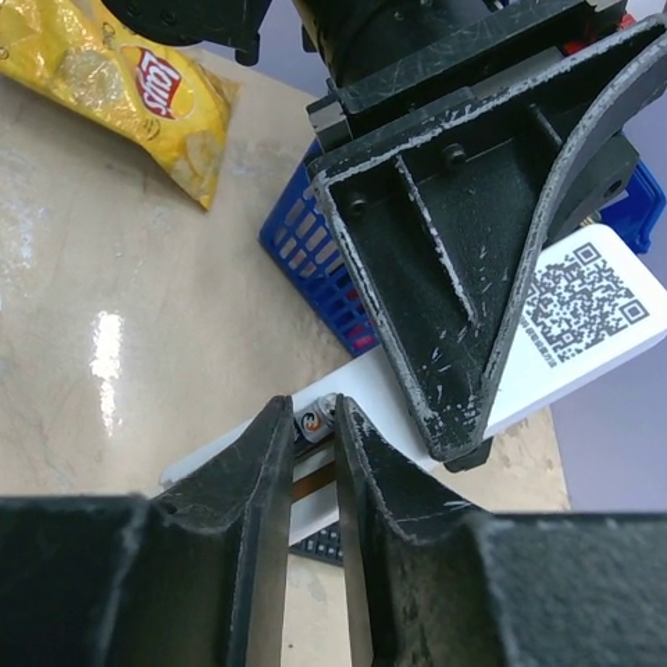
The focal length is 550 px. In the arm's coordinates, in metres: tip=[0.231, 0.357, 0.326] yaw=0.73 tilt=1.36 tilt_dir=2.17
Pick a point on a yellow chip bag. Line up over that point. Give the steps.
Yellow chip bag: at (66, 49)
Going straight down, the gripper lands at: (314, 407)
Offset right in the picture ≈ -0.095 m
Offset up in the picture ≈ 0.354 m
Picture right, in the arm's axes = (cos(yaw), sin(yaw)) = (cos(0.73), sin(0.73)) = (0.745, 0.667)
Picture up, in the arm's axes = (-sin(yaw), cos(yaw)) = (-0.667, 0.745)
Move = offset right * picture right + offset up * picture up = -0.095 * (0.745, 0.667) + 0.354 * (-0.667, 0.745) = (-0.307, 0.200) m
Target = tip + move = (0.231, 0.357) + (-0.307, 0.200) = (-0.076, 0.557) m
Distance to move = sqrt((-0.307)^2 + 0.200^2) = 0.366 m
Already lined up (within 0.02 m)? 0.366 >= 0.02, so no
